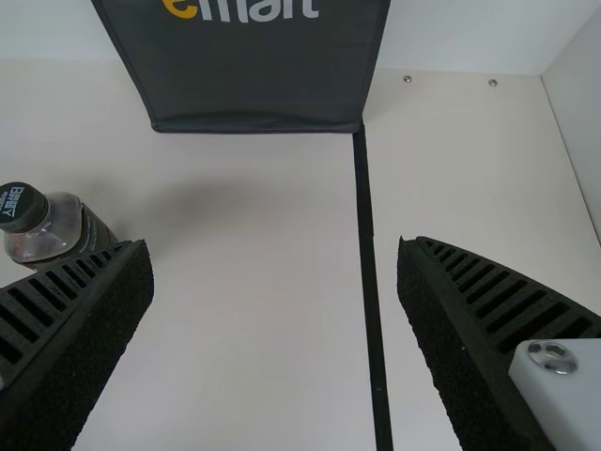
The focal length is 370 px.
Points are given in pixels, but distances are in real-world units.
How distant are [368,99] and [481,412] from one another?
556 millimetres

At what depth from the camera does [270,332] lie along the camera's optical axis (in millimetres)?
419

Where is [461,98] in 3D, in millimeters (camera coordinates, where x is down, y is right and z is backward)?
(-200, 253, -577)

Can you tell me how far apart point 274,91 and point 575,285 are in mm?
449

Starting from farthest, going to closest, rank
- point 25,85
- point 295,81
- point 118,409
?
point 25,85, point 295,81, point 118,409

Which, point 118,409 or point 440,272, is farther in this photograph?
point 118,409

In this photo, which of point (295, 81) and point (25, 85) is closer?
point (295, 81)

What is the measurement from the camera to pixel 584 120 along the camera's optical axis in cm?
51.6

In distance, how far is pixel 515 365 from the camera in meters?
0.064

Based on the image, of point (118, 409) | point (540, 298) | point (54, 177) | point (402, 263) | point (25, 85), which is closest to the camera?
point (540, 298)

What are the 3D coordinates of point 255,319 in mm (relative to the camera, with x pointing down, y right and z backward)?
(108, -52, -423)

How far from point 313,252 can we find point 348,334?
10.6 centimetres

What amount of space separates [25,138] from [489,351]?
2.052 ft

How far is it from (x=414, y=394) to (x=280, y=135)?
372mm

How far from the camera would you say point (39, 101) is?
53.7 centimetres

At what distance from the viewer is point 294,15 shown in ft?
1.168

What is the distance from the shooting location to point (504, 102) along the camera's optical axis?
57.8 centimetres

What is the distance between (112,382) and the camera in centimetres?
38.9

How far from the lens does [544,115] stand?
0.572 meters

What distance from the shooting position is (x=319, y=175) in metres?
0.506

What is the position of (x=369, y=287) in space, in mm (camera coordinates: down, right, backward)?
(76, 82, -445)

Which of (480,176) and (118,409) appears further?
(480,176)
